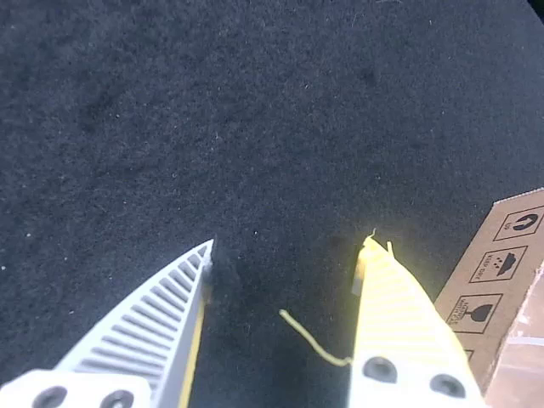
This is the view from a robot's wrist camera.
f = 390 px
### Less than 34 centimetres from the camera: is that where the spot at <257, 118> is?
yes

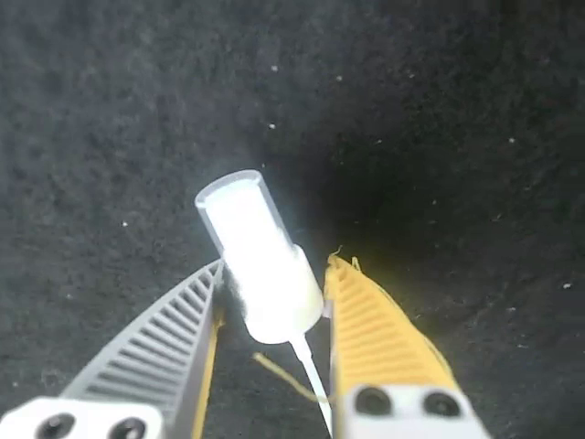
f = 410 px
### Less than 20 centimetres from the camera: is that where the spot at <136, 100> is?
yes

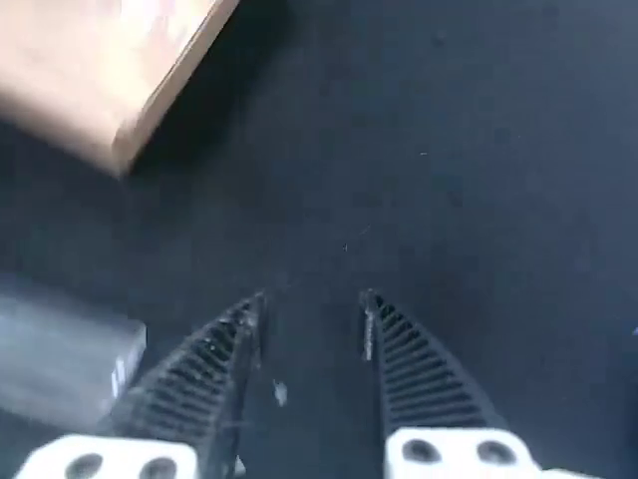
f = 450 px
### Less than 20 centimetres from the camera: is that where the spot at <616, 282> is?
no

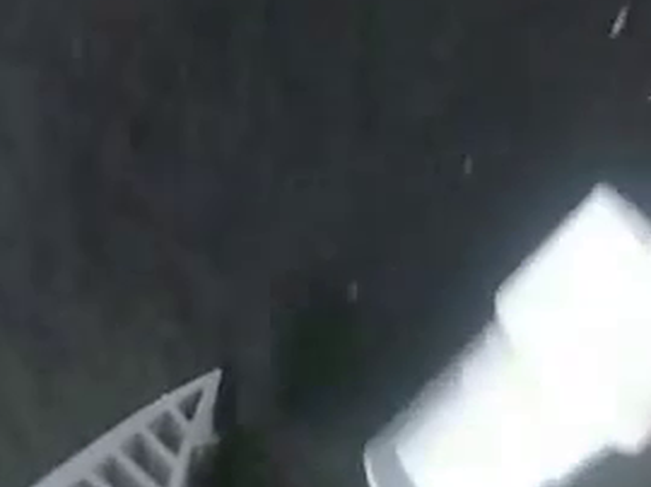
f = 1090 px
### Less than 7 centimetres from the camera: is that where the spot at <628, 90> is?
no

